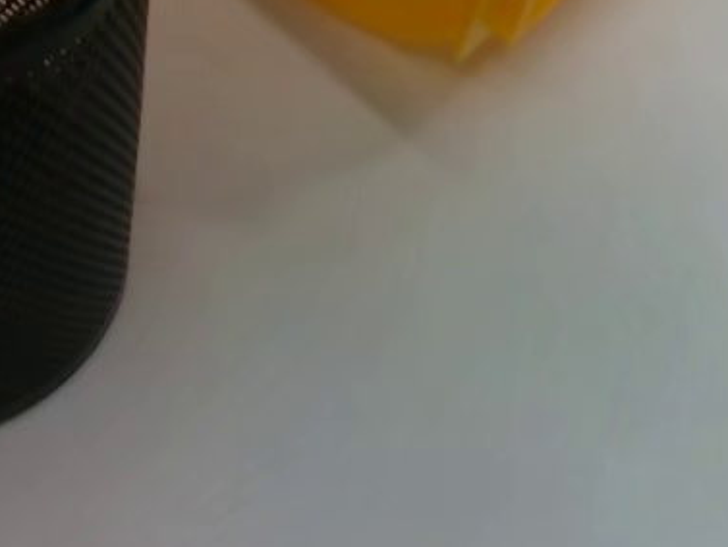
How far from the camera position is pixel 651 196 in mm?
277

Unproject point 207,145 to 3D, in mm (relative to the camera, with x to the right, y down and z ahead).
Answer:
(-34, -28, 257)

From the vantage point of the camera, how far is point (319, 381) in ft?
0.772

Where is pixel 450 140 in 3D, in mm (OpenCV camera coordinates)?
(20, -31, 272)

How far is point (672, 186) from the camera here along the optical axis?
280mm

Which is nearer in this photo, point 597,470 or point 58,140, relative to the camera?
point 58,140

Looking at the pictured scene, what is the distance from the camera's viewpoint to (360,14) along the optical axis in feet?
0.889

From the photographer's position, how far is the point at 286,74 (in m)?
0.272

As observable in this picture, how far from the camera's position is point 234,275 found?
243 mm

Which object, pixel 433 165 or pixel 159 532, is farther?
pixel 433 165

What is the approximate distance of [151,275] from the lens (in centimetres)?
23.9

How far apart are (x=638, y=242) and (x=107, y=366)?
0.401ft

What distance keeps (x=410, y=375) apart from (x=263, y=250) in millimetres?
41

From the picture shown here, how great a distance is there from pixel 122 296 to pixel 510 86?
0.357ft

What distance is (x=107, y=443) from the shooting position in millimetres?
221

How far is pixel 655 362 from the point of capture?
10.01 inches

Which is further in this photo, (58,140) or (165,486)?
(165,486)

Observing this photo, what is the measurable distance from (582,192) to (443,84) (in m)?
0.042

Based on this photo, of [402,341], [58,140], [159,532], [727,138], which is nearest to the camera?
[58,140]

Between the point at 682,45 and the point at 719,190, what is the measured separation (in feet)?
0.147

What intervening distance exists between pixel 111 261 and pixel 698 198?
14.4 cm

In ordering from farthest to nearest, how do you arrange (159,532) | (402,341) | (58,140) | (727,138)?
(727,138)
(402,341)
(159,532)
(58,140)

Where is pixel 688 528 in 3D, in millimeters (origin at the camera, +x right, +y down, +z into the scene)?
(66, 52, 236)
